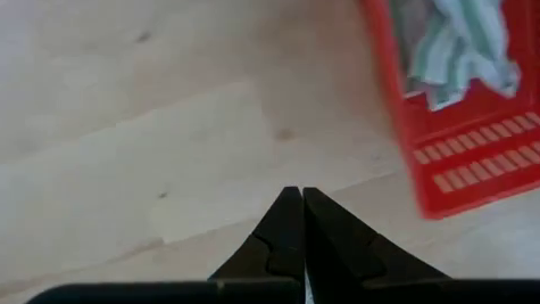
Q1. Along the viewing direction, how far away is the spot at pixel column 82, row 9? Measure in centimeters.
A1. 19.0 centimeters

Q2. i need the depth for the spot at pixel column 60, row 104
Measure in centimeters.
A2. 21.3 centimeters

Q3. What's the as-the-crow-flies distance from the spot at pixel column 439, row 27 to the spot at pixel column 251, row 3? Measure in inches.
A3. 3.8 inches

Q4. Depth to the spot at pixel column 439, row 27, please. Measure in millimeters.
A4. 182 millimeters

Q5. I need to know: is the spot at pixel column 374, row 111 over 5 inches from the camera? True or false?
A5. true

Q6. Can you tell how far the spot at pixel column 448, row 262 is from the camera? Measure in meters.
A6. 0.286 meters

